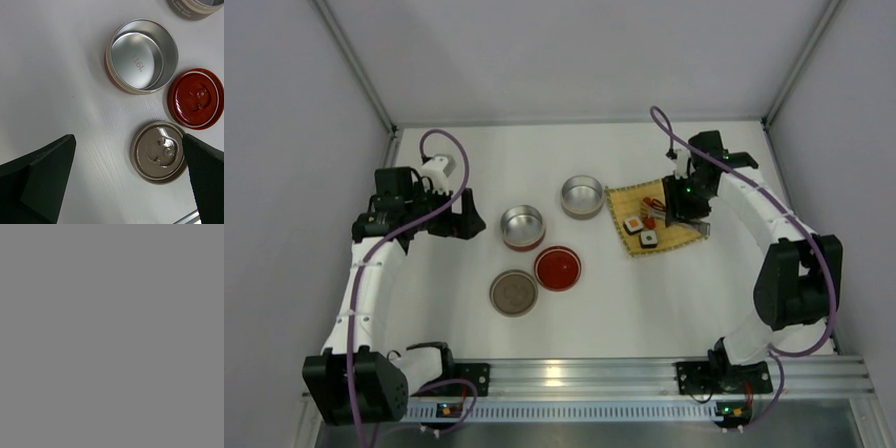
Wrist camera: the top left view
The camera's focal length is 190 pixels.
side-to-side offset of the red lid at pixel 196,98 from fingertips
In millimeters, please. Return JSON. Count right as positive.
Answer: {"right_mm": 134}
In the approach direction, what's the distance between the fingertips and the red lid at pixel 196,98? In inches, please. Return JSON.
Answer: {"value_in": 6.9}
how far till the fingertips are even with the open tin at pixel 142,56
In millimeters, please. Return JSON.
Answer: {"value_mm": 206}
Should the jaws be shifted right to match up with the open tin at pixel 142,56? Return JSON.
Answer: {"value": true}
